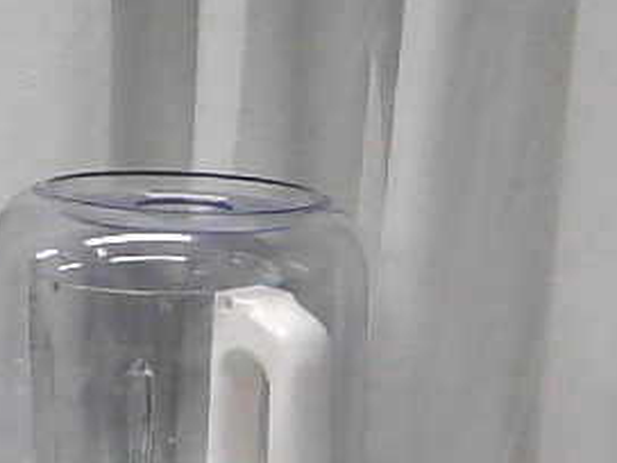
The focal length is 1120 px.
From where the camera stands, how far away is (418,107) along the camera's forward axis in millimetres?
653

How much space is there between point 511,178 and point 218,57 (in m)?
0.189

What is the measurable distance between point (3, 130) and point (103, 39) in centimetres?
7.7

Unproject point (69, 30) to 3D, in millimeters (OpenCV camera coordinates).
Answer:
(-133, -112, 637)

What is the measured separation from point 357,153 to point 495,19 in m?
0.115

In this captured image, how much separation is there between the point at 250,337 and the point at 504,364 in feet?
0.752

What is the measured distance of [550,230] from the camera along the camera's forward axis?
0.693 metres

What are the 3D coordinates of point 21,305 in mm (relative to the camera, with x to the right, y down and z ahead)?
(-142, 37, 556)

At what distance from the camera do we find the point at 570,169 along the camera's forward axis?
2.257 feet

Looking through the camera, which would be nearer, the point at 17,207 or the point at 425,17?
the point at 17,207

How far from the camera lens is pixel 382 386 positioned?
680 mm

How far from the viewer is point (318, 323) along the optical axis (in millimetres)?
526

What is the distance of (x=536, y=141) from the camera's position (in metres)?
0.682

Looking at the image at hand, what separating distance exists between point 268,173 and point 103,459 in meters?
0.195

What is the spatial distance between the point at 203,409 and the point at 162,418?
24 millimetres

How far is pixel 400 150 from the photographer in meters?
0.660

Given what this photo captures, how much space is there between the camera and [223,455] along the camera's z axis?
21.51 inches

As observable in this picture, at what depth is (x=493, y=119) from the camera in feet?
2.191

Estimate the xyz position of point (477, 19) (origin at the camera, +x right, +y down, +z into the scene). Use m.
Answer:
(0.098, -0.122, 0.652)
